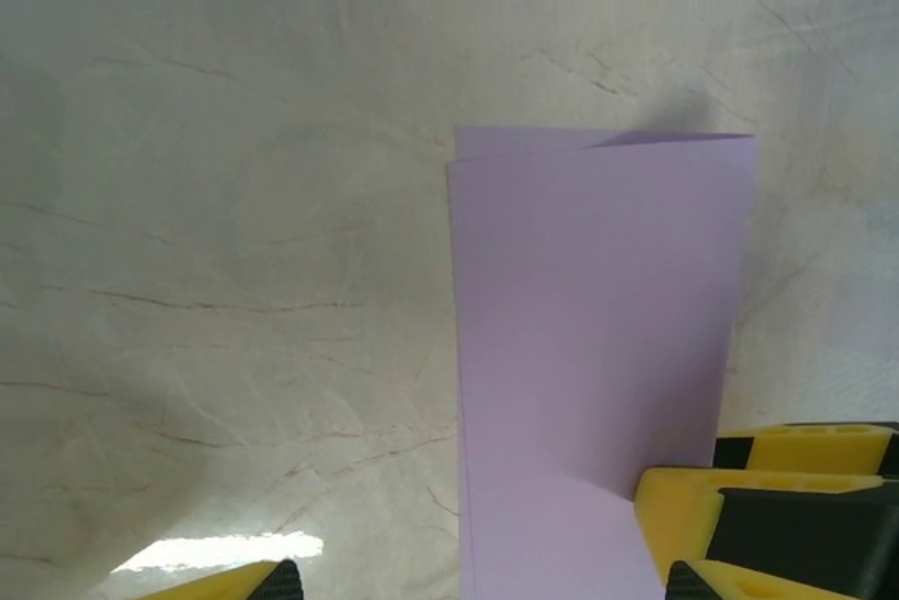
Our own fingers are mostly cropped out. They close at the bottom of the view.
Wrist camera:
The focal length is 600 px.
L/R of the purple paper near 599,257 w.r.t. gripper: right
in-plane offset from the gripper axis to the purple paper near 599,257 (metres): 0.031 right, 0.030 up
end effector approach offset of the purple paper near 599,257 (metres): 0.084
